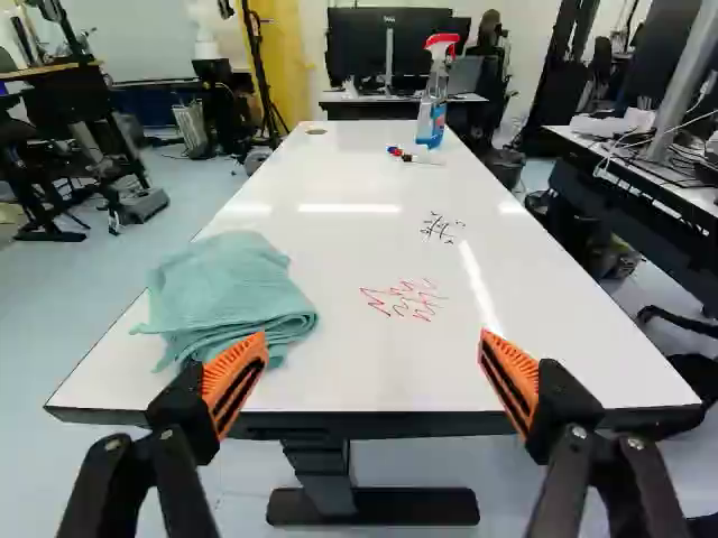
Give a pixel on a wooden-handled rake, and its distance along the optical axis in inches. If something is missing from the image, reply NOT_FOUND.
NOT_FOUND
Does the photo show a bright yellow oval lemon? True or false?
False
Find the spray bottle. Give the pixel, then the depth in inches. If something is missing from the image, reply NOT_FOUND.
<435, 92>, 29.1 inches
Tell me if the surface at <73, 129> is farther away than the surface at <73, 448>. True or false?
True
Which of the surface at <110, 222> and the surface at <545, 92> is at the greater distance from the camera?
My answer is the surface at <545, 92>.
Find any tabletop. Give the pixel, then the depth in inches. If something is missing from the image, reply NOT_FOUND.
<337, 252>, 15.5 inches
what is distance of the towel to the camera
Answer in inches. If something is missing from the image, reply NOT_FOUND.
It's roughly 10.9 inches from the lens.
